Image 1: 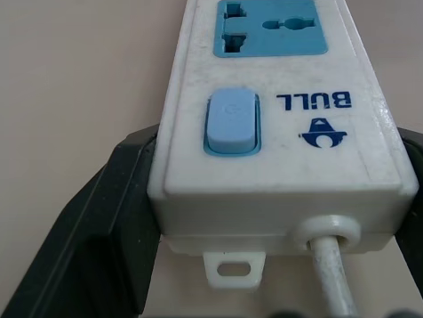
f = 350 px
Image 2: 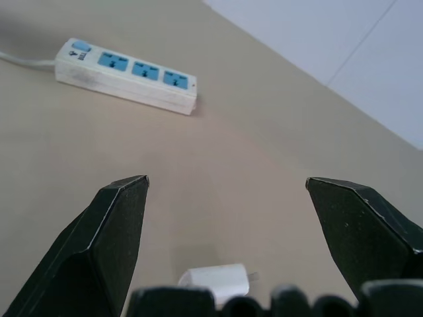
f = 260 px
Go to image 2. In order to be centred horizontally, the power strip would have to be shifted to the right.
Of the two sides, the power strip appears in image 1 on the right.
